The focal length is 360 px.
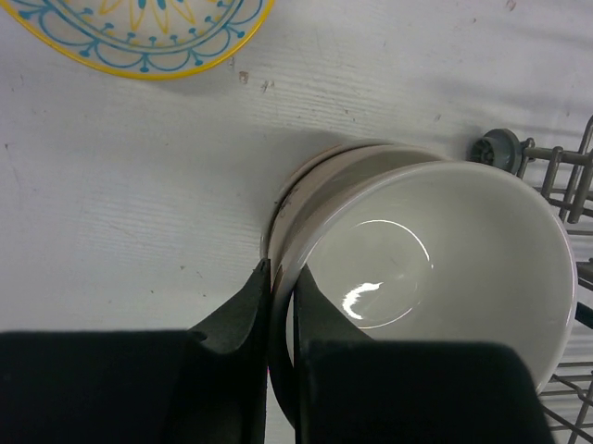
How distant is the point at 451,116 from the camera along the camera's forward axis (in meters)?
0.248

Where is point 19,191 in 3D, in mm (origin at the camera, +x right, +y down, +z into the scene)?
(-170, -21, 215)

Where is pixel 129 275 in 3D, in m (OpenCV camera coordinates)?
(-0.117, 0.034, 0.243)

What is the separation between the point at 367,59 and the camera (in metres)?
0.227

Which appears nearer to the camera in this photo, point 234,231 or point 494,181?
point 494,181

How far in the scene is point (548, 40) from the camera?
24.3cm

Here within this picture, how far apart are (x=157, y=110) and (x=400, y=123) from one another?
156mm

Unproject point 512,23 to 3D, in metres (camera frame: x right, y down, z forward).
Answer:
(0.139, -0.133, 0.235)

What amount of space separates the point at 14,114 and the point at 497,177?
0.816ft

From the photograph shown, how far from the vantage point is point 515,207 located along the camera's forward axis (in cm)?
13.9

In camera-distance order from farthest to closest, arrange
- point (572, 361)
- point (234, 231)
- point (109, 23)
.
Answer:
point (572, 361) > point (234, 231) > point (109, 23)

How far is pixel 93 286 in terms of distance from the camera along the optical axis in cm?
24.1

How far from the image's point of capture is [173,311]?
0.257 metres

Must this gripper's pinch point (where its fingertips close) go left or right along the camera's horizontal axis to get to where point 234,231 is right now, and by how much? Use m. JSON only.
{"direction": "left", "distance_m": 0.038}

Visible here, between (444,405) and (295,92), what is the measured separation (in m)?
0.219

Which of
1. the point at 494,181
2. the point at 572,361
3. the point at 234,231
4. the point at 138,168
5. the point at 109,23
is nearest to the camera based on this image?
the point at 494,181

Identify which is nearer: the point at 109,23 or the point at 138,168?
the point at 109,23

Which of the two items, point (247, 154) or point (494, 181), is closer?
point (494, 181)

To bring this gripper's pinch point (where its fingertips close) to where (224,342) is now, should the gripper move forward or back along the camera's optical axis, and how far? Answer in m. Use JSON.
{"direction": "back", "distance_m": 0.078}

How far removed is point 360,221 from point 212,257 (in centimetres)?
11.4

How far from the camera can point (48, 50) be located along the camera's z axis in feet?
0.643

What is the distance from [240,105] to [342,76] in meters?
0.067

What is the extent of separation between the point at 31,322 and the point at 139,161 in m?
0.135

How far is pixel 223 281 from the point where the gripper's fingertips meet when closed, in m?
0.119

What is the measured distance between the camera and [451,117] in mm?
248

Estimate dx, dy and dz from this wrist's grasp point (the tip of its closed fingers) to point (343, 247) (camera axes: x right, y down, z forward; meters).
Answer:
(0.030, -0.013, 0.042)

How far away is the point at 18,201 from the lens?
8.52 inches
